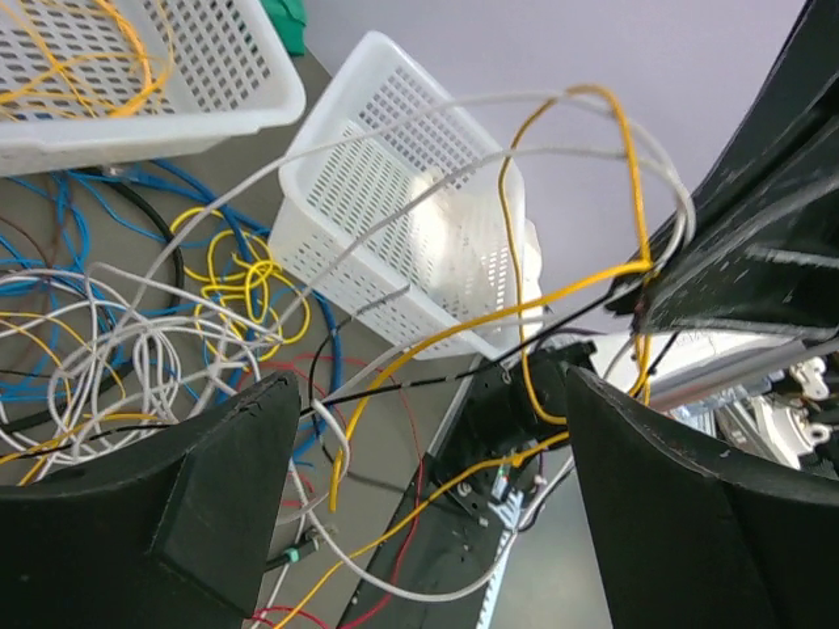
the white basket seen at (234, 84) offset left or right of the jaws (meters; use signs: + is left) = 0.163
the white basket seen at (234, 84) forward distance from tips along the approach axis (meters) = 0.333
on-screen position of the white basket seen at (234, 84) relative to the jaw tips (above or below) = above
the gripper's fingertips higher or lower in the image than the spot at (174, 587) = higher
